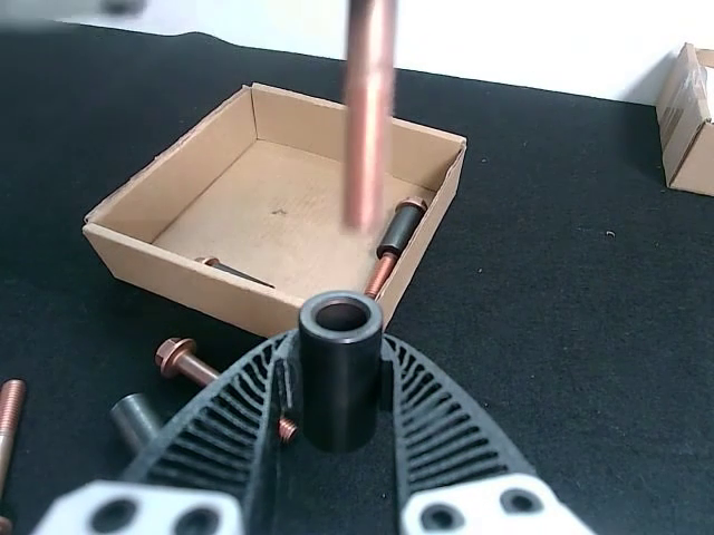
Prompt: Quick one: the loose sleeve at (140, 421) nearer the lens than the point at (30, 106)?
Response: Yes.

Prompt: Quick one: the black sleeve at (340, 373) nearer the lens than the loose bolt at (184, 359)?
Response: Yes.

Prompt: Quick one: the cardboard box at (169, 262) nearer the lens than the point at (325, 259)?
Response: Yes.

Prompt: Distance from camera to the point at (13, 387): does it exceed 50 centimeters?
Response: No.

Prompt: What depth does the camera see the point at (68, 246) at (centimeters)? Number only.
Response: 30.4

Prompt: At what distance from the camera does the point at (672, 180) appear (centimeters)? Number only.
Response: 34.3

